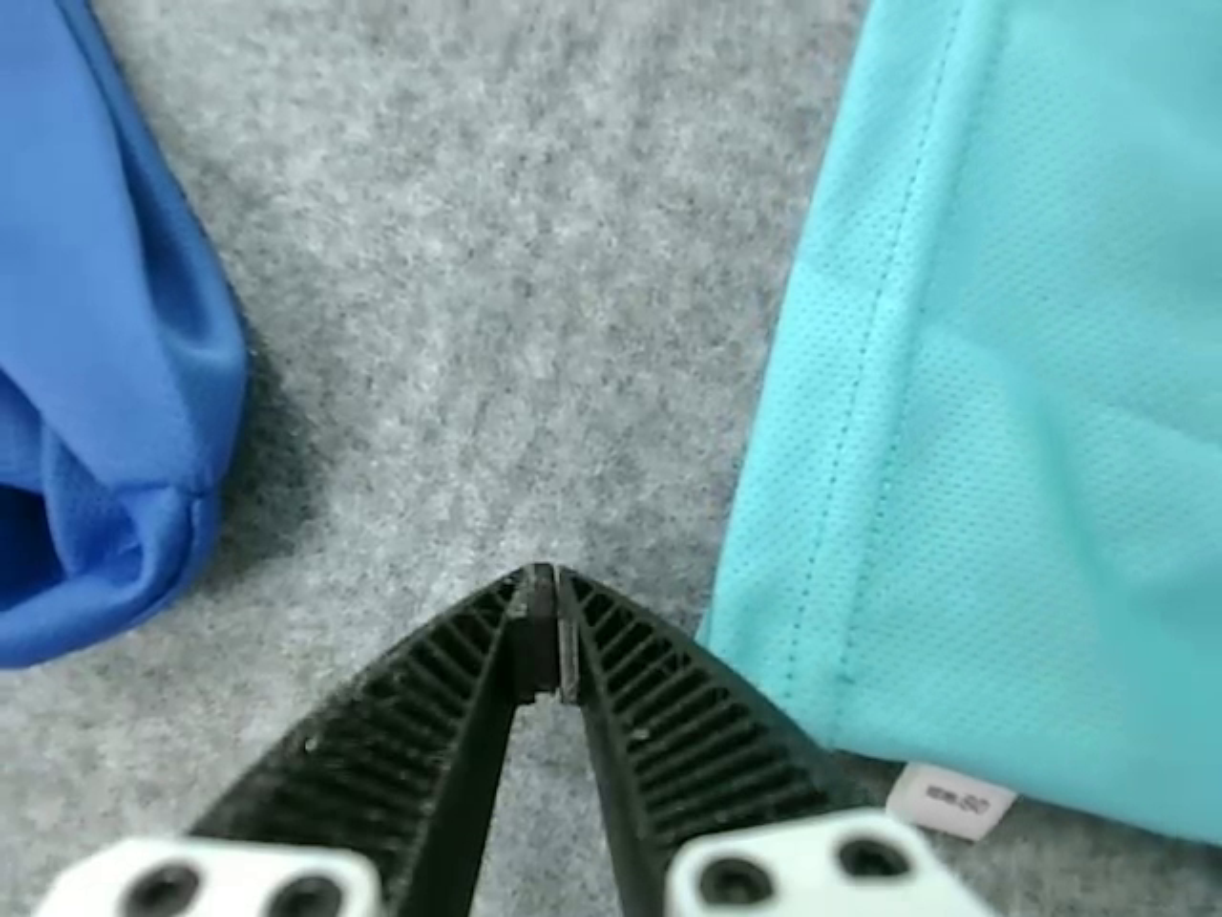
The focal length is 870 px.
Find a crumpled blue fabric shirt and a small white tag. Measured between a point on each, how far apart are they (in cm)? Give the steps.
Crumpled blue fabric shirt: pixel (94, 383), depth ≈ 11.5 cm
Small white tag: pixel (951, 795), depth ≈ 12.6 cm
Gap across the image ≈ 13.1 cm
Depth gap = 12.6 - 11.5 = 1.1 cm
Distance = √(gap across the image² + depth gap²) = √(13.1² + 1.1²) = 13.1 cm
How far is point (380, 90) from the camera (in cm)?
13.8
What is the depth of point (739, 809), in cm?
8.2
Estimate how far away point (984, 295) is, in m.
0.127
